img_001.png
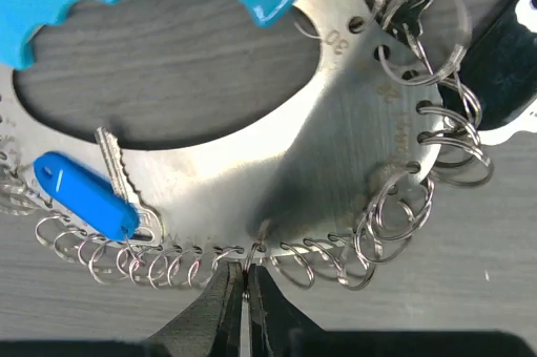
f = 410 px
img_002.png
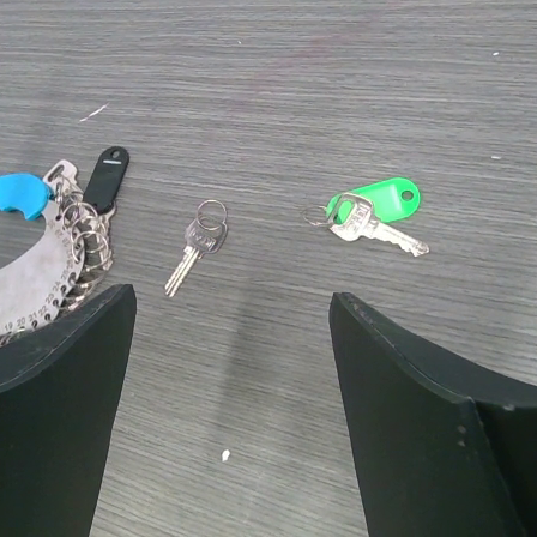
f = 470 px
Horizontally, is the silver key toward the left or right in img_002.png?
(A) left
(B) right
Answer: B
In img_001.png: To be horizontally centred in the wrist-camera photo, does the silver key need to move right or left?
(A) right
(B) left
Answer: A
